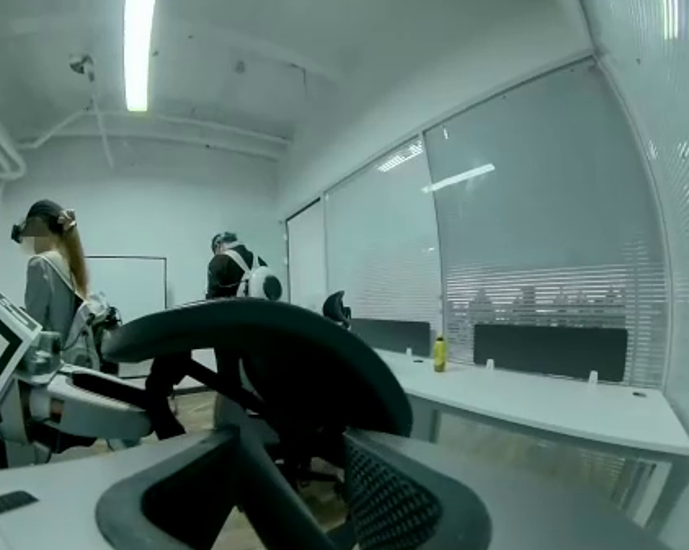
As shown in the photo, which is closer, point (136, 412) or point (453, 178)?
point (136, 412)

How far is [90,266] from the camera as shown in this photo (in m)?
1.731

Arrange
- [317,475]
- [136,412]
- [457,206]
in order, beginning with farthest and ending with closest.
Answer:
[457,206]
[317,475]
[136,412]

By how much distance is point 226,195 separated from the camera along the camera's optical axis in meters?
3.096

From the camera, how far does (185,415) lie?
2.009 metres

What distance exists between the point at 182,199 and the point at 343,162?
6.808ft

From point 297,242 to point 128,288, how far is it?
6.905 ft

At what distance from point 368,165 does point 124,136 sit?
10.015 ft

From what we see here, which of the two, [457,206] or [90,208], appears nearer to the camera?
[457,206]

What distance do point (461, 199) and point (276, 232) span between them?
101.11 inches

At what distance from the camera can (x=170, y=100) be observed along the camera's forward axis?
86.40 inches

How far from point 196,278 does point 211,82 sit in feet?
7.687

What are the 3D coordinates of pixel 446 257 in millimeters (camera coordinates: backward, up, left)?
(-1636, 124, -672)

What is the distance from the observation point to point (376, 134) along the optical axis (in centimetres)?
215.2

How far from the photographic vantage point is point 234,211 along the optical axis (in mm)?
3139

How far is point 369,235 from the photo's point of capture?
7.195 feet

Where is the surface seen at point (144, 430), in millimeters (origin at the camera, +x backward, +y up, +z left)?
(-126, -118, 150)

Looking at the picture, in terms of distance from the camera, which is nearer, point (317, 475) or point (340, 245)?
point (317, 475)

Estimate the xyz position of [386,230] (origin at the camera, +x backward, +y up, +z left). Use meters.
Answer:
(-2.053, 0.359, -0.342)

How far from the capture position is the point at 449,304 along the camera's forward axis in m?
1.594

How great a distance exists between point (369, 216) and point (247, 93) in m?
2.109

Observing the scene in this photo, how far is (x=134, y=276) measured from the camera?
2.027m

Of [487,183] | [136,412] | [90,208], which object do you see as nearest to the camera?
[136,412]
